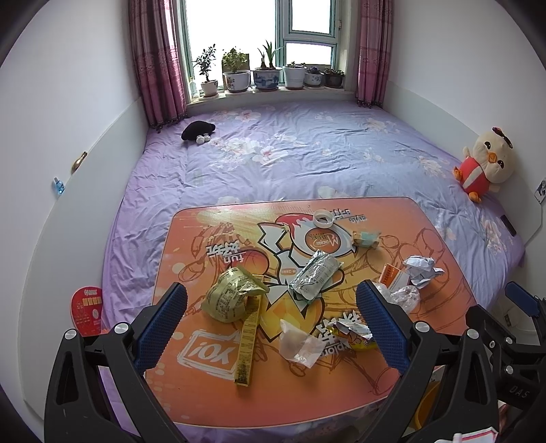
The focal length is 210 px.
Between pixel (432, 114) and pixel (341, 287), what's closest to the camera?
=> pixel (341, 287)
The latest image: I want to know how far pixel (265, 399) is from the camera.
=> about 18.0 cm
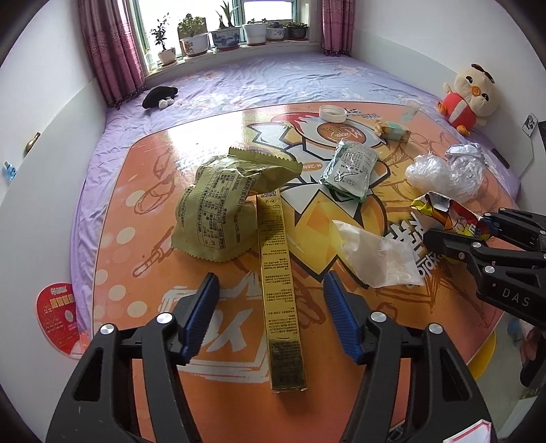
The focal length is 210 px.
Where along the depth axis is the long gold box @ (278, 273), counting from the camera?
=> about 11.5 cm
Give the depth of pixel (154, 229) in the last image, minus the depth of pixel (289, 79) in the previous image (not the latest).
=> -130.7 cm
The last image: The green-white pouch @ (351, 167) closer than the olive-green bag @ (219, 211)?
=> nope
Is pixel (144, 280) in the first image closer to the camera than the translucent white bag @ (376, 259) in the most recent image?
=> nope
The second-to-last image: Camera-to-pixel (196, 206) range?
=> about 78.1 cm
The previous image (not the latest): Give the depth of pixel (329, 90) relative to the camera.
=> about 156.5 cm
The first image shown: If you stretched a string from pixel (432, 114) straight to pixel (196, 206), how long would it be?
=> about 179.2 cm
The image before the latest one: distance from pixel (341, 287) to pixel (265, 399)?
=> about 19.1 cm
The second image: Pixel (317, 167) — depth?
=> about 19.0 cm
